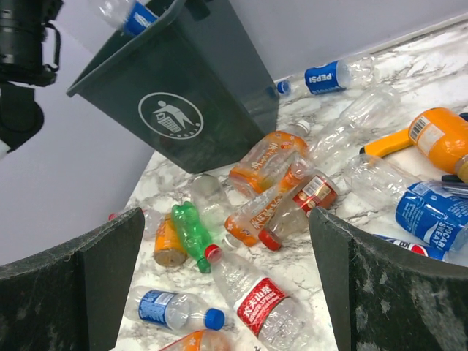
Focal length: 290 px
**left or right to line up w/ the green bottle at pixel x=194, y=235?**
Left

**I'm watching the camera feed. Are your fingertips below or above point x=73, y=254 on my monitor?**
Above

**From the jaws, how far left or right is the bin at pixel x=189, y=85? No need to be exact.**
8 centimetres left

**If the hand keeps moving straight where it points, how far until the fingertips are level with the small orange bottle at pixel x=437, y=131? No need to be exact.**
About 20 centimetres

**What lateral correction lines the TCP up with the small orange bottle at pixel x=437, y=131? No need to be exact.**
27 centimetres right

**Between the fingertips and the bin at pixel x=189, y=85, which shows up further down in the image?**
The fingertips

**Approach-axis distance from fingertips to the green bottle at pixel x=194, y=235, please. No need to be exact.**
About 19 centimetres

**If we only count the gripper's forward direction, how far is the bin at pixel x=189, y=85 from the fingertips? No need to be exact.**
About 37 centimetres

